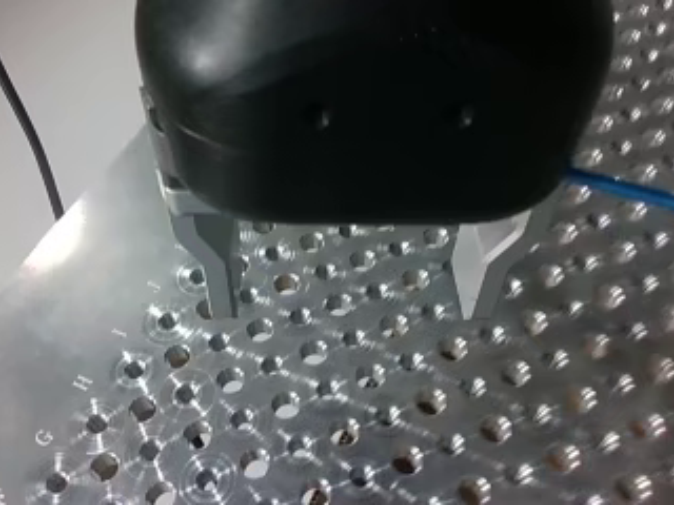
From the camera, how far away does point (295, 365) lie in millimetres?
205

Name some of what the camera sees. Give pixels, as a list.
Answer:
- cable [660,198]

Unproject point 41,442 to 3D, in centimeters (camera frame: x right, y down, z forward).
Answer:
(-9.0, 5.8, 19.0)

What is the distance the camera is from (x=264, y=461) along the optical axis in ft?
0.613

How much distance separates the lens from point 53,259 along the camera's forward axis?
0.229 metres

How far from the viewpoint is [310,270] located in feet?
0.741

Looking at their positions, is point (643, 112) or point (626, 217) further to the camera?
point (643, 112)

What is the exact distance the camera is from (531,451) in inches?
7.44

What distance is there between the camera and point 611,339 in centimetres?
20.9

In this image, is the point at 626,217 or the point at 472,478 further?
the point at 626,217

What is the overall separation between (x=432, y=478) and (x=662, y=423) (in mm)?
70

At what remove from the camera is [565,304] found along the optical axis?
0.711 ft

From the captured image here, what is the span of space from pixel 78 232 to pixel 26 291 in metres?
0.029

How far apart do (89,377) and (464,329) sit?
0.403ft

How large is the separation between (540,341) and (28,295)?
17.5cm

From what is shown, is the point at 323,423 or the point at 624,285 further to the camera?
the point at 624,285

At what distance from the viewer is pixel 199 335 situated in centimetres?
21.1

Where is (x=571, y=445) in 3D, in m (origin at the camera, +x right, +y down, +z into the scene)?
(0.069, 0.056, 0.190)
